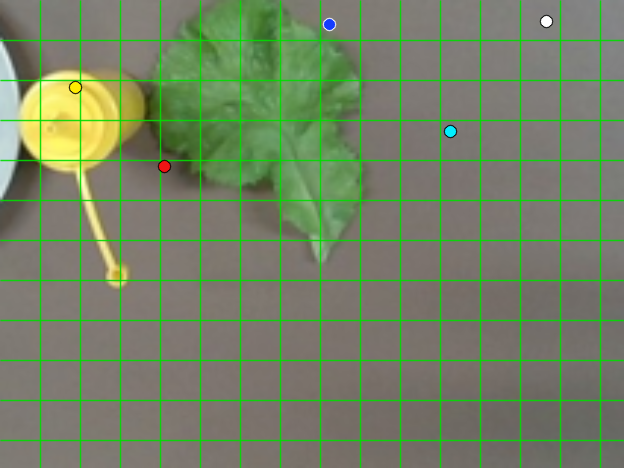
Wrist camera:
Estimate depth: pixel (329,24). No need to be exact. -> 22 inches.
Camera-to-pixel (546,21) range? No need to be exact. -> 22 inches.
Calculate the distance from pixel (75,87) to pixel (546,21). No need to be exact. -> 12 inches.
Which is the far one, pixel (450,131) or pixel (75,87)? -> Pixel (450,131).
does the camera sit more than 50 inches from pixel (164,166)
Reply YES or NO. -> NO.
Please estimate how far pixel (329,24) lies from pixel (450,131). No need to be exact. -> 4 inches.
